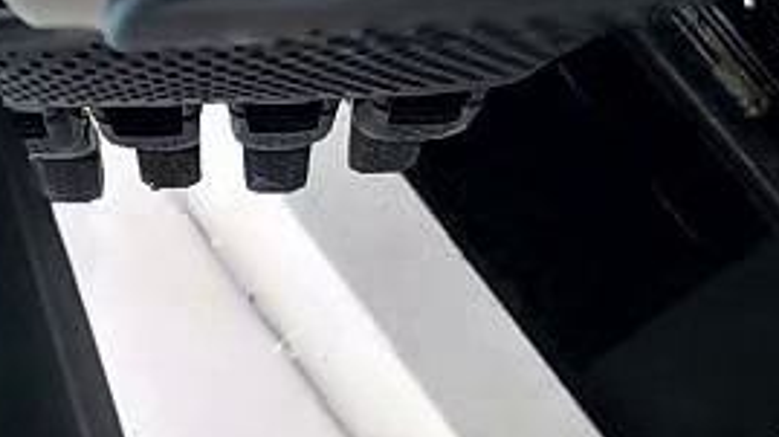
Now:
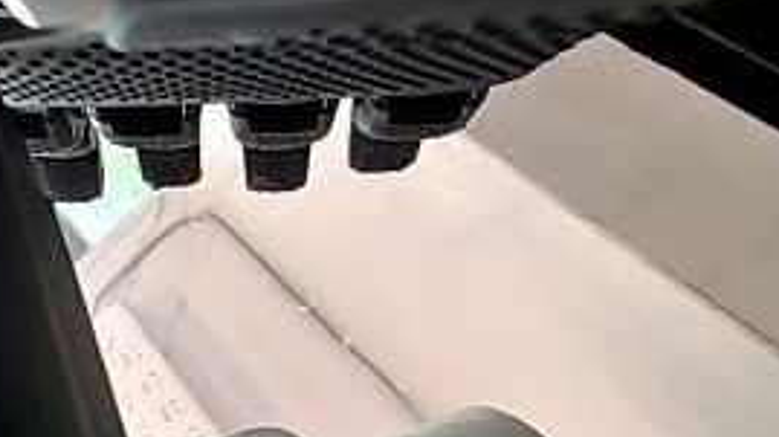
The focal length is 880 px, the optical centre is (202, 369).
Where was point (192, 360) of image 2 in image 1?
hidden
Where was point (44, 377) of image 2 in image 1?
on the gripper
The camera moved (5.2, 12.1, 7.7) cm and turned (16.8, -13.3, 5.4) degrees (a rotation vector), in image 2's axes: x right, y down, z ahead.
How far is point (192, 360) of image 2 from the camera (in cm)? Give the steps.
In image 1: hidden, so can't triangulate
Depth by eye: about 87.5 cm
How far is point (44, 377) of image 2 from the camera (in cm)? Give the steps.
In image 1: it moves with the camera, so can't triangulate
Depth by eye: about 5.9 cm
